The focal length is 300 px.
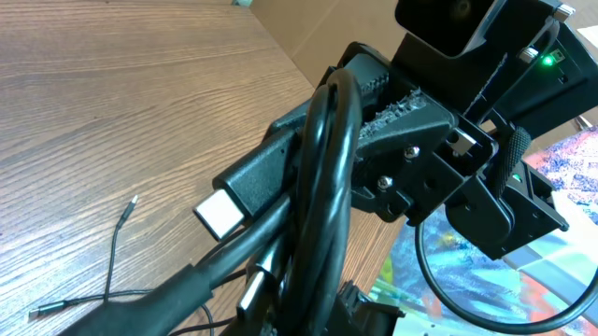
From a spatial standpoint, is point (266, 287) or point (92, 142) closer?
point (266, 287)

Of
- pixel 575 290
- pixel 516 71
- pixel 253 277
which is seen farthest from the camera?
pixel 575 290

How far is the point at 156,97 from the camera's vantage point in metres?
0.56

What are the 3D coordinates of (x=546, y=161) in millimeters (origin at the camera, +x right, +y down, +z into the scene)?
(569, -15, 694)

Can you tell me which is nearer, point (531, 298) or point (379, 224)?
point (379, 224)

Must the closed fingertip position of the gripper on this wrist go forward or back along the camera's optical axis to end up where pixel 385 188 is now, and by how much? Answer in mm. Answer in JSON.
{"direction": "forward", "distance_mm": 62}

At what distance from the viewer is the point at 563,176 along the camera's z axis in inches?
26.99

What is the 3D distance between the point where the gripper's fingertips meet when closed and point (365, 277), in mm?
606

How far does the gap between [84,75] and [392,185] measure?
55.2 centimetres

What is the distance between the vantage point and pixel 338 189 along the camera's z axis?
7.4 cm

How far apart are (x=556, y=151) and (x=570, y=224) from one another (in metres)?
0.61

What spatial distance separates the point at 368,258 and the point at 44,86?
2.206ft

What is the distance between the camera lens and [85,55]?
514 millimetres

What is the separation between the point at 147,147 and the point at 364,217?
0.51 metres

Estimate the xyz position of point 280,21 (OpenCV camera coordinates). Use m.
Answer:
(-0.057, -0.440, 0.903)

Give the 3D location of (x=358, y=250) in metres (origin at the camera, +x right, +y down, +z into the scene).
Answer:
(0.130, 0.184, 0.679)

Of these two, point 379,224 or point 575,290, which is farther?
point 379,224

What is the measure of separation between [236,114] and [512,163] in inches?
22.02

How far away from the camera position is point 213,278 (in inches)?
2.80

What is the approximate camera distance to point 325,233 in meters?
0.07

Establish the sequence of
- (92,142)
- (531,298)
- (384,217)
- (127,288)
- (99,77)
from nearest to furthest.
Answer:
(384,217) < (127,288) < (92,142) < (99,77) < (531,298)

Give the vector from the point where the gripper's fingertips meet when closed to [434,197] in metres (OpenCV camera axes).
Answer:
(0.073, -0.018, 0.066)

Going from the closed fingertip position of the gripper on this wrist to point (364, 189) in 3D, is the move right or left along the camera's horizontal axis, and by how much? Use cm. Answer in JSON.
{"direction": "right", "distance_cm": 3.5}

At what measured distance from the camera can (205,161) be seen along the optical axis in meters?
0.55

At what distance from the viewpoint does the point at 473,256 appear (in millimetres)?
877

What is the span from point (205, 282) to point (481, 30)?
0.14 meters

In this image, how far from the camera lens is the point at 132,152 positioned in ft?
1.57
